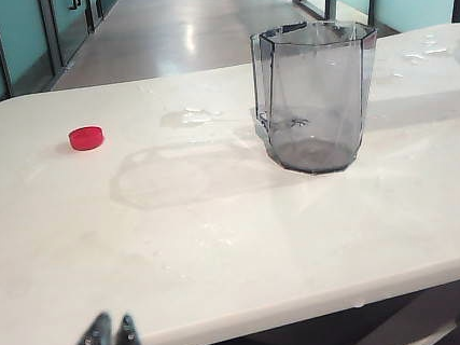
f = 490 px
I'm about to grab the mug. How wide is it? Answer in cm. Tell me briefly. Maybe 8.5 cm.
